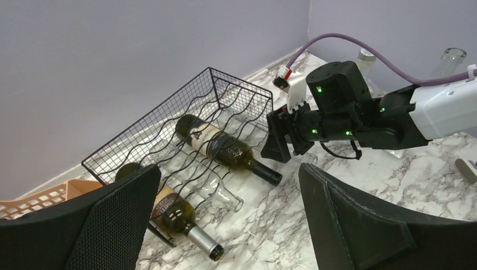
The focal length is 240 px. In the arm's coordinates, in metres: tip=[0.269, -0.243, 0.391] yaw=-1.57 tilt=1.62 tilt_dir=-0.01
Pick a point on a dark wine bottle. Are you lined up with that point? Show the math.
Dark wine bottle: pixel (172, 216)
Going straight down, the gripper lands: below the picture
Error right in the picture ≈ -0.145 m
Error up in the picture ≈ 0.117 m
Picture right, in the arm's axes = (cos(yaw), sin(yaw)) = (cos(-1.57), sin(-1.57)) = (0.001, -1.000)
Picture up, in the arm's axes = (-sin(yaw), cos(yaw)) = (1.000, 0.001)
Move = error right × picture right + error up × picture up = -0.145 × (0.001, -1.000) + 0.117 × (1.000, 0.001) = (0.117, 0.145) m
Target = tip + move = (0.269, -0.243) + (0.117, 0.145) = (0.386, -0.098) m
Length of the move = √(0.117² + 0.145²) = 0.186 m
Lined up (within 0.02 m)? 0.186 ≥ 0.02, so no
